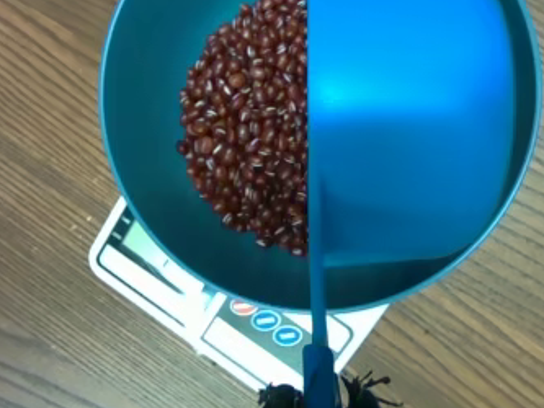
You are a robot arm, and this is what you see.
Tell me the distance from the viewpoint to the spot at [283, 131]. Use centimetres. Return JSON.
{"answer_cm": 24.6}
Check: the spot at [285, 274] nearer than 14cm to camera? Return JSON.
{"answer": false}
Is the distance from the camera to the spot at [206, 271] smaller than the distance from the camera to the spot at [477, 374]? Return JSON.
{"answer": true}
